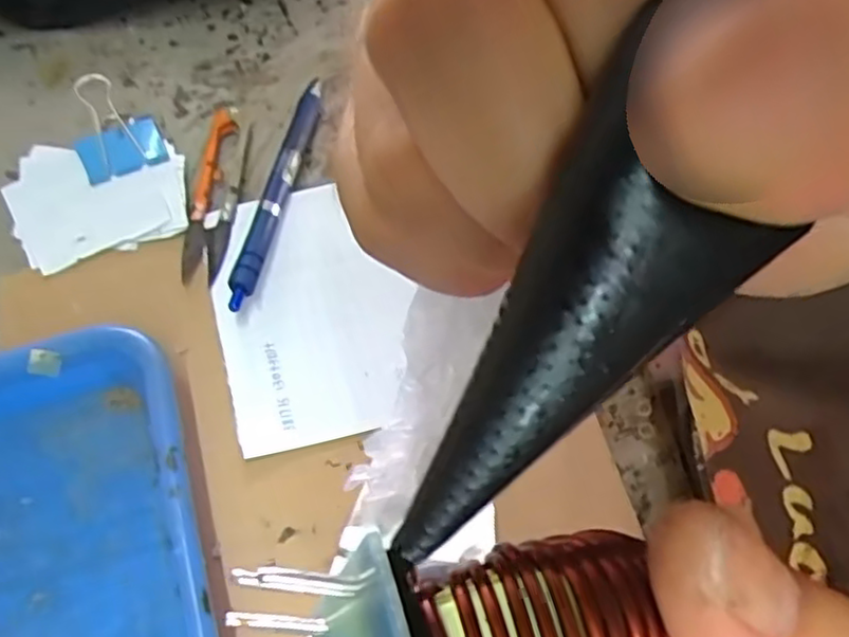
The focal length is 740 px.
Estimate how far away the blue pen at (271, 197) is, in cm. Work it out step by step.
Edges: (320, 82), (231, 312)
True span across the line of sight ≈ 11.9 cm
Apparent span = √((320 − 231)² + (312 − 82)²) = 247 px
Depth = focal length × true span ÷ apparent span = 740 × 11.9 ÷ 247 = 35.7 cm
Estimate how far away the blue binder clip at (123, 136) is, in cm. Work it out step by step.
Edges: (87, 73), (132, 173)
True span across the line of sight ≈ 5.4 cm
Apparent span = √((132 − 87)² + (173 − 73)²) = 110 px
Depth = focal length × true span ÷ apparent span = 740 × 5.4 ÷ 110 = 36.3 cm
